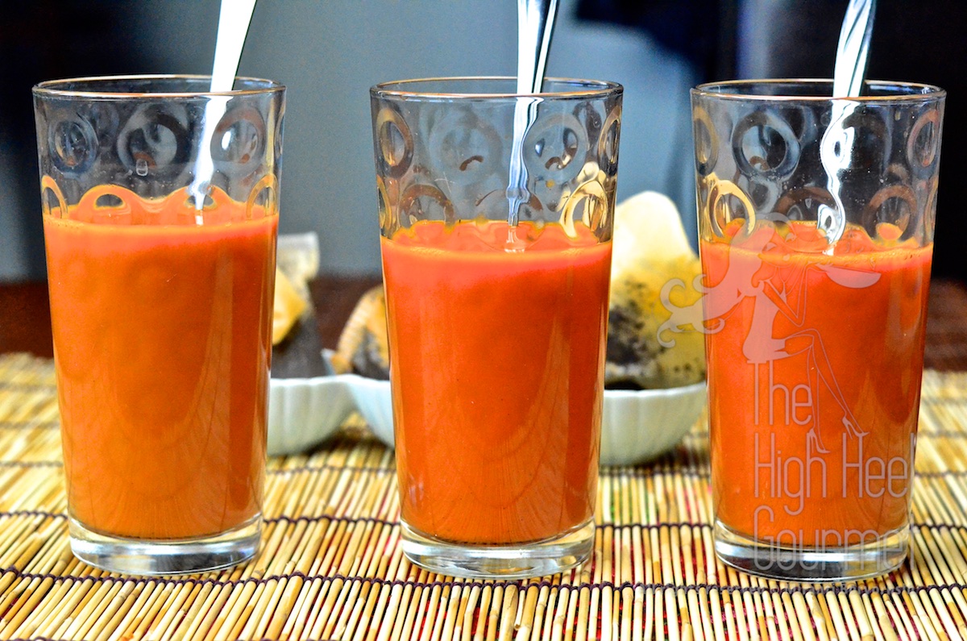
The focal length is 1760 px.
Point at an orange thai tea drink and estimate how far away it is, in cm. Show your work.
Position in the image: (494, 314)
Edge pixels: (494, 82), (498, 574)
Size in pixels = sqrt((498 - 494)^2 + (574 - 82)^2) = 492 px
True size ≈ 13.7 cm
Depth = focal length * true size / size in pixels = 1760 * 13.7 / 492 = 49.0 cm
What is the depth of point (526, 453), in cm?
49.6
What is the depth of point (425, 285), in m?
0.489
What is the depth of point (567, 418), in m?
0.498
